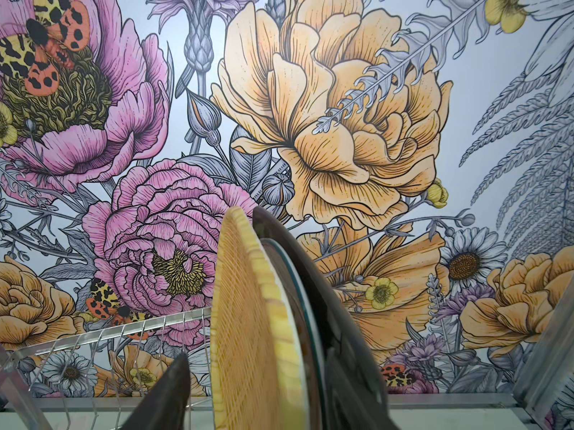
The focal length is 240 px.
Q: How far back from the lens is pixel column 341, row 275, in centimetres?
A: Looks like 44.9 centimetres.
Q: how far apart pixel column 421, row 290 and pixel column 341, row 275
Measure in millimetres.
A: About 154 millimetres apart.
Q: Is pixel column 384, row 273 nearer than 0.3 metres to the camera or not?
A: No
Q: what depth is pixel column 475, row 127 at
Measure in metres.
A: Looks like 0.386 metres.
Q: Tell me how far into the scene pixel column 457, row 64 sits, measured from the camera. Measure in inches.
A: Approximately 14.1 inches.
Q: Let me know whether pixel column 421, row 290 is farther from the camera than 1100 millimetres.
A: No
